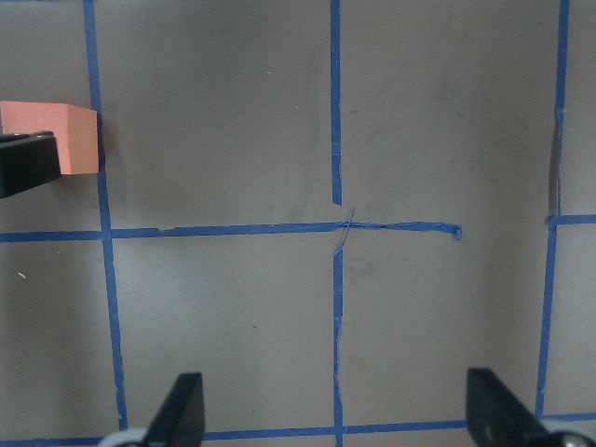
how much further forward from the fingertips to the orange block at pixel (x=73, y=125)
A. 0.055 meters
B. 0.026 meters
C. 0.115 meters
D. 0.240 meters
D

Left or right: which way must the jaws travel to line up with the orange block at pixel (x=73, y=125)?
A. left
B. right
A

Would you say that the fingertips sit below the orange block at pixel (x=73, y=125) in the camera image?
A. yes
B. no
A

